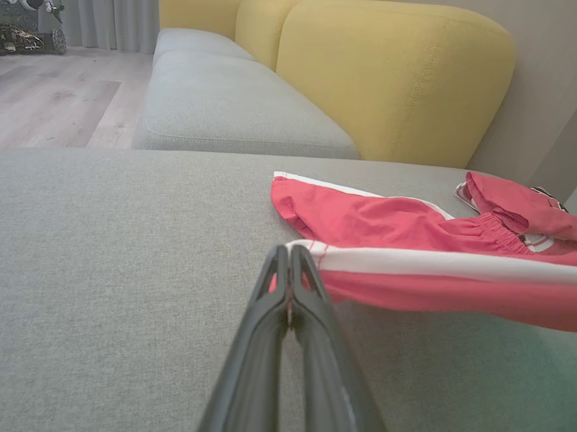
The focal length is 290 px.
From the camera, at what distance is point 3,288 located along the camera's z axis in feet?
0.726

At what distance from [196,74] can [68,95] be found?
1226 mm

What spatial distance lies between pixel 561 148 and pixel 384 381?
815 millimetres

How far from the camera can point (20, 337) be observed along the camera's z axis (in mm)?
196

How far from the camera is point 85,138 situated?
4.196 ft

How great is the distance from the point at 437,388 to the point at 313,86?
1.128m

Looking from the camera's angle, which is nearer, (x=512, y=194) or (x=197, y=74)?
(x=512, y=194)

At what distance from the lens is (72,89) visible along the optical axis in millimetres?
1791

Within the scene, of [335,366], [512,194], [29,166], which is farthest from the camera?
[512,194]

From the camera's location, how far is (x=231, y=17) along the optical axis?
2482 mm

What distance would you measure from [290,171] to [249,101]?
1.428 ft

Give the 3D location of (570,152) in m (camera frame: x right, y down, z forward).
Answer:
(0.714, -0.163, 0.722)

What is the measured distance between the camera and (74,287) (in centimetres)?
23.3

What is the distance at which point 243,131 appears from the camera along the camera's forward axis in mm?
690

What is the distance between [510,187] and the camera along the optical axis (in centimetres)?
45.2

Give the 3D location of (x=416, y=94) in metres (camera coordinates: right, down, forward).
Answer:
(0.300, -0.286, 0.696)

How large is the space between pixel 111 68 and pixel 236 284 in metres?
2.855

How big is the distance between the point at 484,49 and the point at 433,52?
0.121 m

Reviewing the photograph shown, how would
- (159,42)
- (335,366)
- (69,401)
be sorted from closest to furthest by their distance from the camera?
1. (335,366)
2. (69,401)
3. (159,42)

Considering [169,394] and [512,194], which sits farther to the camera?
[512,194]

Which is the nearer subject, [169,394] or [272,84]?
[169,394]

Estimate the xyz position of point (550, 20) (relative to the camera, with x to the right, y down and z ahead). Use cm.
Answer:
(61.9, -46.6, 67.4)

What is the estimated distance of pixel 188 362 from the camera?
207 mm
